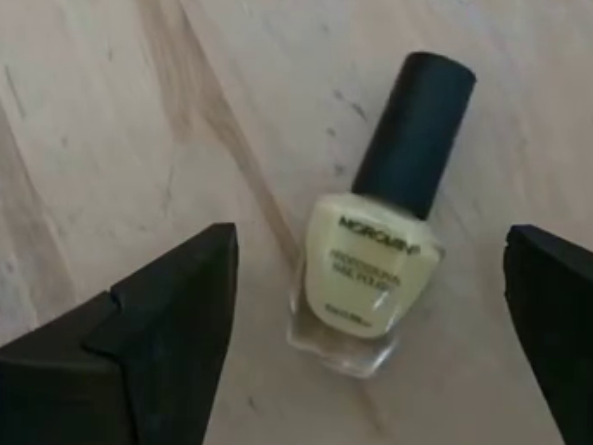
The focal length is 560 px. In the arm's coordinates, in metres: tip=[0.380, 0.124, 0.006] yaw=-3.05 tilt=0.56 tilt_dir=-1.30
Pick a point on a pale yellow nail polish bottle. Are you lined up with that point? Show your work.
Pale yellow nail polish bottle: pixel (373, 249)
Going straight down, the gripper lands at: (366, 242)
Error right in the picture ≈ 0.002 m
Error up in the picture ≈ -0.001 m
Picture right, in the arm's axes = (cos(yaw), sin(yaw)) = (cos(-3.05), sin(-3.05)) = (-0.996, -0.091)
Picture up, in the arm's axes = (-sin(yaw), cos(yaw)) = (0.091, -0.996)
Move = error right × picture right + error up × picture up = 0.002 × (-0.996, -0.091) + (-0.001) × (0.091, -0.996) = (-0.002, 0.001) m
New position = tip + move = (0.380, 0.124) + (-0.002, 0.001) = (0.378, 0.125) m
Distance to move = √((-0.002)² + 0.001²) = 0.002 m
Lined up (within 0.02 m)? 0.002 < 0.02, so yes
